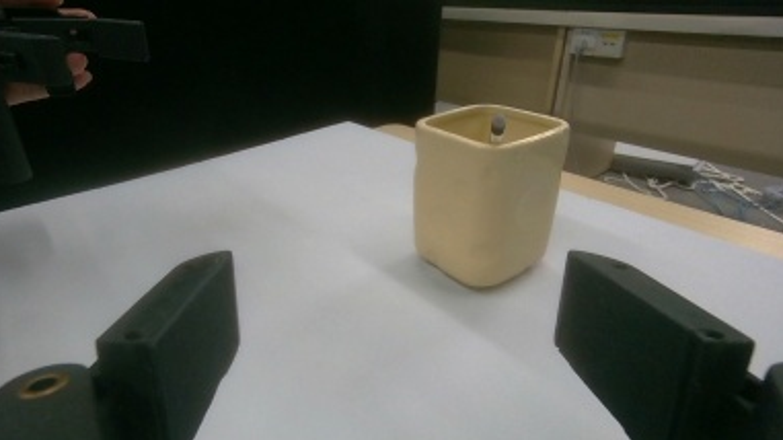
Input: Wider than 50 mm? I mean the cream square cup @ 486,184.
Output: yep
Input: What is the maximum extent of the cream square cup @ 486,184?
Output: approximately 139 mm
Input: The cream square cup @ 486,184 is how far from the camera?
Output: approximately 277 mm
